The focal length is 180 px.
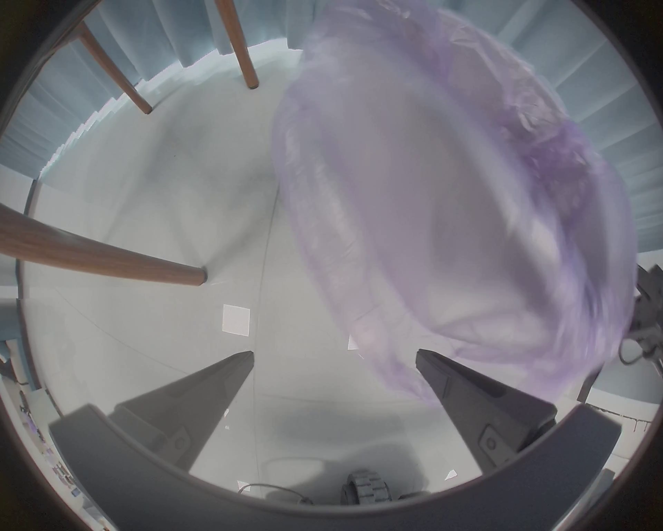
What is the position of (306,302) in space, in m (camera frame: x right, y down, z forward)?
(-0.036, 0.054, 0.258)

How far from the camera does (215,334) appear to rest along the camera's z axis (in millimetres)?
244

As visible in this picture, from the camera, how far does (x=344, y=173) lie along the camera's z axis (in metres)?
0.275

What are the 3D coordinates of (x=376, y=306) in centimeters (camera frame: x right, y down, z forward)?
(7.0, 6.2, 26.5)

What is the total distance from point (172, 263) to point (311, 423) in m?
0.324

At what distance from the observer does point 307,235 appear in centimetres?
26.4

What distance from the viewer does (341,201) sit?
271mm

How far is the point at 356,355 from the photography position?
257mm

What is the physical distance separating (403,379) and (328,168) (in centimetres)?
37.4

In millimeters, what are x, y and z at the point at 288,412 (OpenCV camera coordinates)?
(-71, 245, 241)

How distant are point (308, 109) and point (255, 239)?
27.6 centimetres

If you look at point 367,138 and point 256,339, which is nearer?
point 256,339

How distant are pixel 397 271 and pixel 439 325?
0.403ft

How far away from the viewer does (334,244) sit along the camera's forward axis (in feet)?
0.874

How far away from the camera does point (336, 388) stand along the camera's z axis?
0.250 meters

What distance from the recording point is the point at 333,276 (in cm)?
26.3

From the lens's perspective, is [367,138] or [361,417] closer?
[361,417]

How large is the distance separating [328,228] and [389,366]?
0.241 m

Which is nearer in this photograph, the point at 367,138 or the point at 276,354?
the point at 276,354

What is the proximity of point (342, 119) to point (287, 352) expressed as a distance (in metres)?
0.422

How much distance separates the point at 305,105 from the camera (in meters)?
0.281
